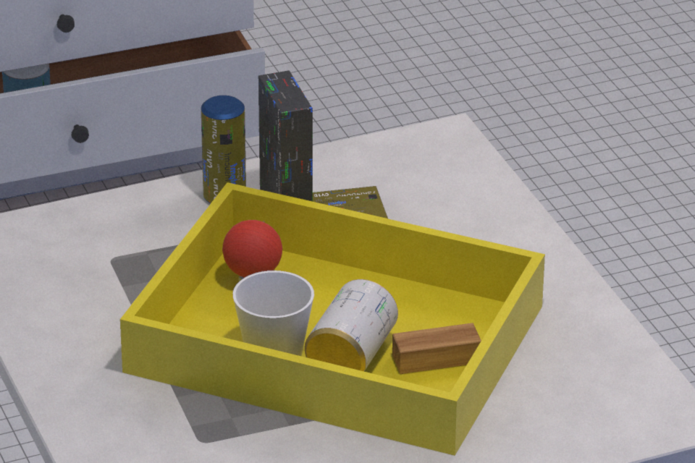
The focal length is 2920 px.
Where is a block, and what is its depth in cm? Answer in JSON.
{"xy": [434, 348], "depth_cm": 329.3}
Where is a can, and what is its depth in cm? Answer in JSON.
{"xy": [222, 144], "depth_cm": 353.1}
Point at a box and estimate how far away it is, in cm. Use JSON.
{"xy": [284, 137], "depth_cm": 343.6}
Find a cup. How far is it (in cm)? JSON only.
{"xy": [274, 309], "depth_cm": 334.6}
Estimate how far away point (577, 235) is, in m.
4.71
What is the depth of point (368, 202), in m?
3.55
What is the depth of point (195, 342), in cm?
324.2
